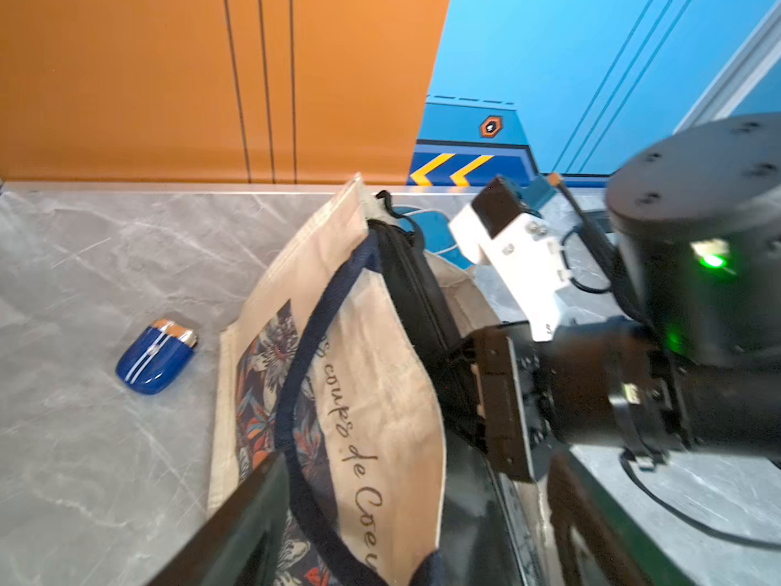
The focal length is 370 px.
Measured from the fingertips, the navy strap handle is 15 centimetres away.
